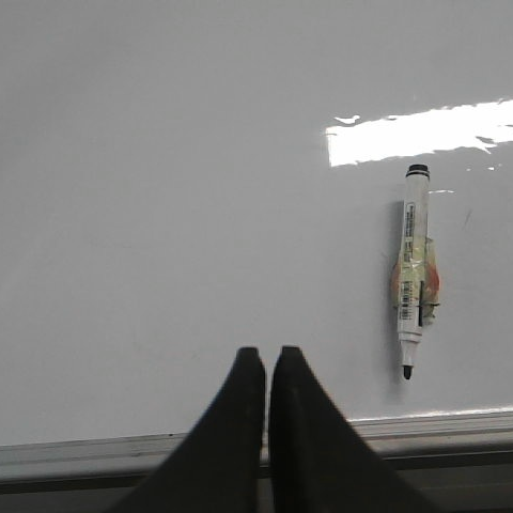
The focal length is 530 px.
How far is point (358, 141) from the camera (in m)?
0.388
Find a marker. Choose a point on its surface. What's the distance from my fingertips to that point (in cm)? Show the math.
Where the fingertips would meet: pixel (267, 385), depth ≈ 11.6 cm
Marker: pixel (414, 234), depth ≈ 33.1 cm
Forward = object depth - fingertip depth = 33.1 - 11.6 = 21.5 cm
Right of the fingertips ≈ 9.2 cm
Down from the fingertips ≈ -3.3 cm
Straight-line distance = √(forward² + right² + down²) = √(21.5² + 9.2² + (-3.3)²) = 23.6 cm
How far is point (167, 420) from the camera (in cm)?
32.4
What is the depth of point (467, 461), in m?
0.309
